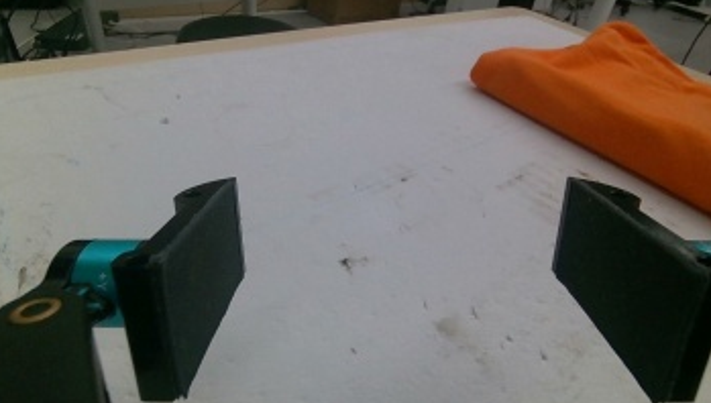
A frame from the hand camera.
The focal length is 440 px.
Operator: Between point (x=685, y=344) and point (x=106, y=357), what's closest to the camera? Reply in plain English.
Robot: Point (x=685, y=344).
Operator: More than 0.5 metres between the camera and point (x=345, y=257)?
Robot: No
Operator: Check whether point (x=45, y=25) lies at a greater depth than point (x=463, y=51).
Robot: Yes
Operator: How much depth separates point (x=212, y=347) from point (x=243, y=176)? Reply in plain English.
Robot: Looks like 0.080 metres.
